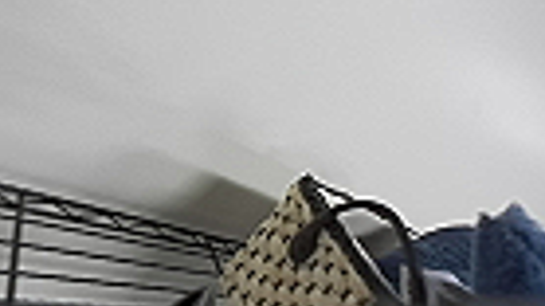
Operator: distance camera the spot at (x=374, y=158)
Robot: Close to 71.4 cm.
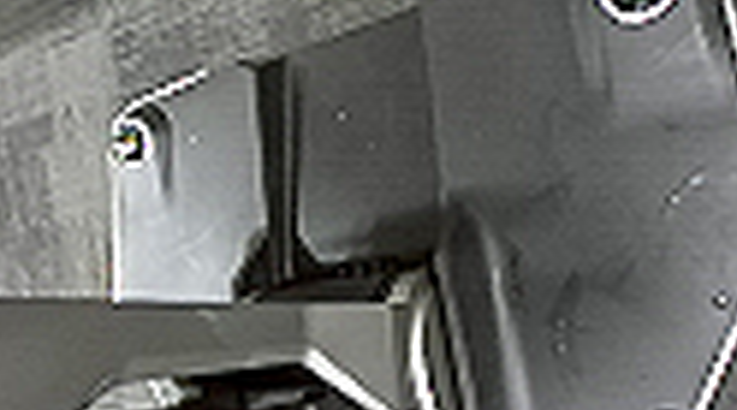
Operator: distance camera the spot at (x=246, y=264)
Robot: Close to 51.9 cm.
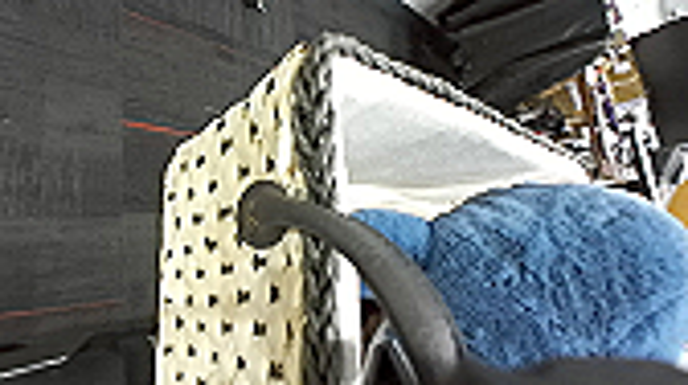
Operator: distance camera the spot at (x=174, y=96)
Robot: Close to 105.3 cm.
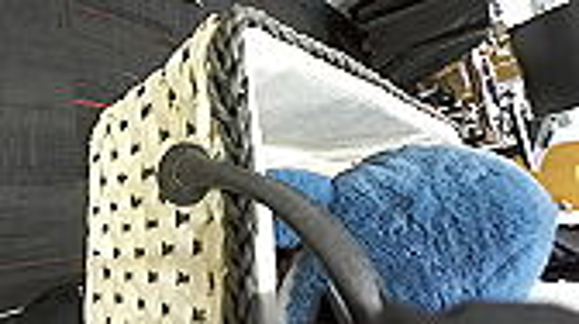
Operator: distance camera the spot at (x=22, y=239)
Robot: Close to 74.2 cm.
